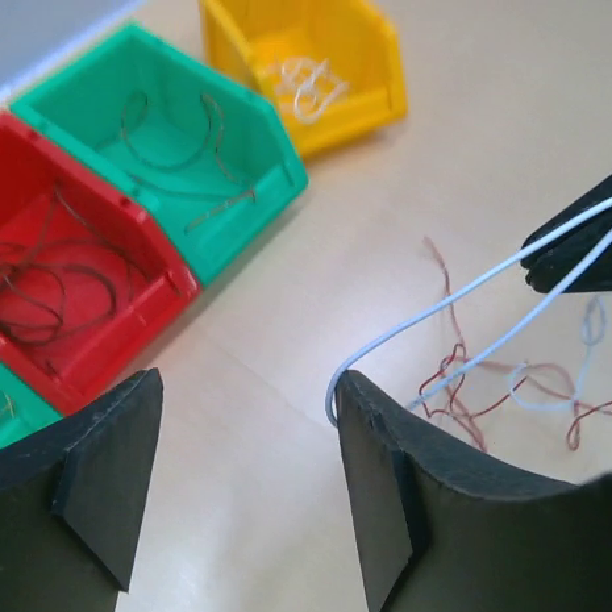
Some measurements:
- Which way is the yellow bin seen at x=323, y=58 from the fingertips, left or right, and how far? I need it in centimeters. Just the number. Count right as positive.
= +6.0
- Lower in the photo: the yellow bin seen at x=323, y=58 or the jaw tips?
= the jaw tips
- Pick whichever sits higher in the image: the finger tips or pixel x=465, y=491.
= the finger tips
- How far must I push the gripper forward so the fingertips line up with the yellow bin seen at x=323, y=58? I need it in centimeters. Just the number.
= 41.7
